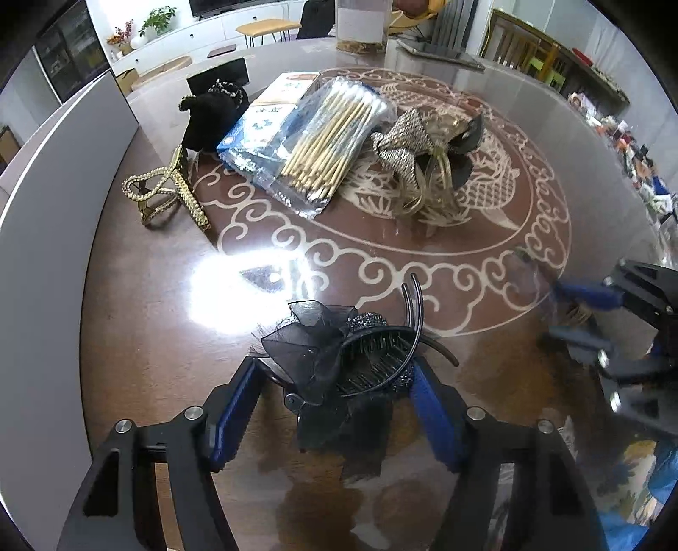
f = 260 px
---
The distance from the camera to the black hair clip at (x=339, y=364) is 10 cm.
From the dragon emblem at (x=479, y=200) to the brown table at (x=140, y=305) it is 26 cm.
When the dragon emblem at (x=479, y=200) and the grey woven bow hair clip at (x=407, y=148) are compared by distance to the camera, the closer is the grey woven bow hair clip.
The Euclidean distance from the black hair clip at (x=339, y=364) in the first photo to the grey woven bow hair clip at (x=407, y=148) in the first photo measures 12 cm.
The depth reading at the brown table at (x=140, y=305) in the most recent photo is 15 cm.
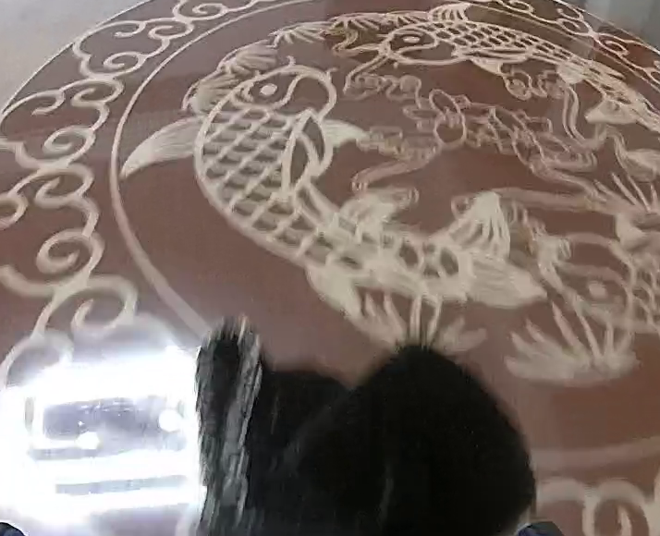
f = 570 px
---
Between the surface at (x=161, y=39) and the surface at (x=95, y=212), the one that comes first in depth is the surface at (x=95, y=212).
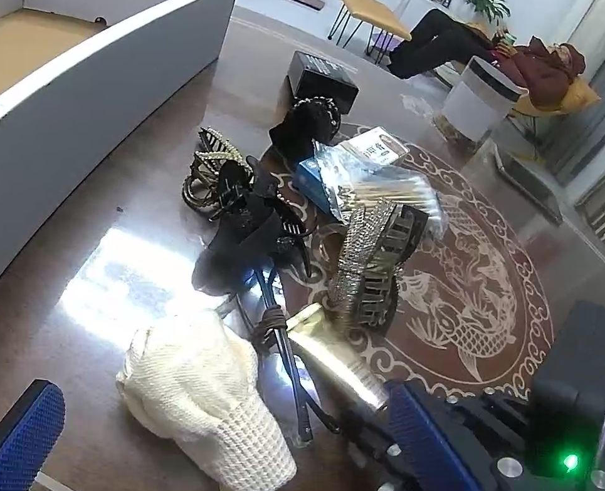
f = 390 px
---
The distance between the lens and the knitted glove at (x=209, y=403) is 17 cm.
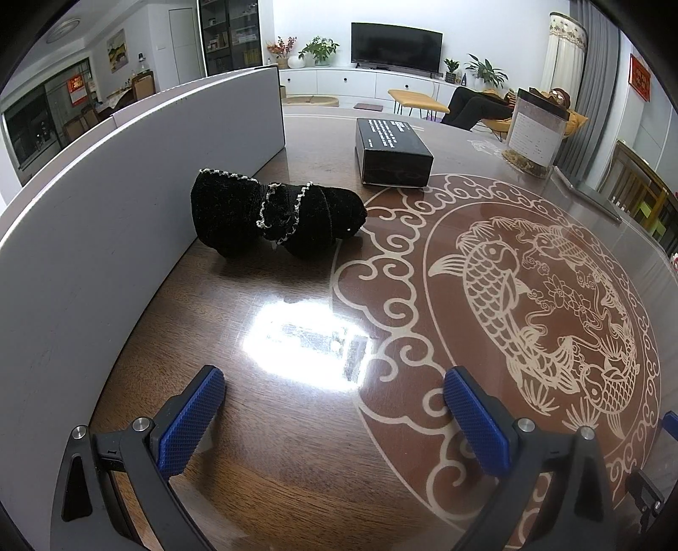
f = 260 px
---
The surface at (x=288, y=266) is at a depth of 16 cm.
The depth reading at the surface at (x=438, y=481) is 9 cm.
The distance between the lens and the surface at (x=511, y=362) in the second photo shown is 14 cm.
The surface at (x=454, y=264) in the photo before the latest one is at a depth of 39 cm.
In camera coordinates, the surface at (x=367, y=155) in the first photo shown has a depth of 19 cm.
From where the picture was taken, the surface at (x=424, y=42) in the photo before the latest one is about 183 cm away.
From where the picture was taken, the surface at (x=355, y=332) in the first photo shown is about 11 cm away.
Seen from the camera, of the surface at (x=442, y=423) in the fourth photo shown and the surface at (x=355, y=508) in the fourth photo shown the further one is the surface at (x=442, y=423) in the fourth photo shown.
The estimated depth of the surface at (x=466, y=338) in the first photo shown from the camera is 14 cm.
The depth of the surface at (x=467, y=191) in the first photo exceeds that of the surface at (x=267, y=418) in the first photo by 5 cm.
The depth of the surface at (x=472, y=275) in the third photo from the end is 15 cm.
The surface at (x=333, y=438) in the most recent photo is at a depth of 10 cm.
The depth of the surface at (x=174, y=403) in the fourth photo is 8 cm.
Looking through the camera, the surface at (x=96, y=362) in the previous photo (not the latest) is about 20 cm away.
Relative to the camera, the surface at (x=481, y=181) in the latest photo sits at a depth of 23 cm.
